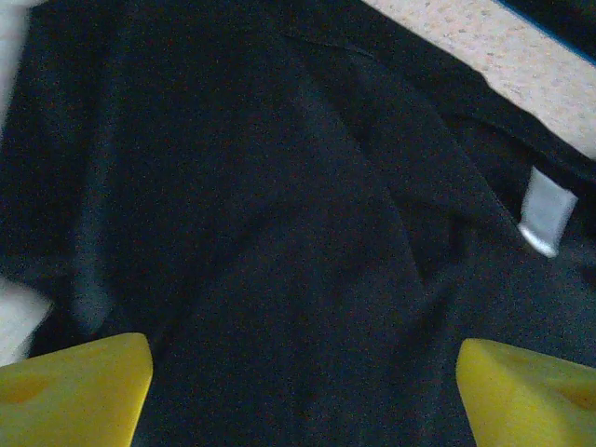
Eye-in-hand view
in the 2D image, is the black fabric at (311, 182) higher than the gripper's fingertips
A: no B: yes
B
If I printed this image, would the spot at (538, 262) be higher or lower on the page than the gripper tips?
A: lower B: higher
B
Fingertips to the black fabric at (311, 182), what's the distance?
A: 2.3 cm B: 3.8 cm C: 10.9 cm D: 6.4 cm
C
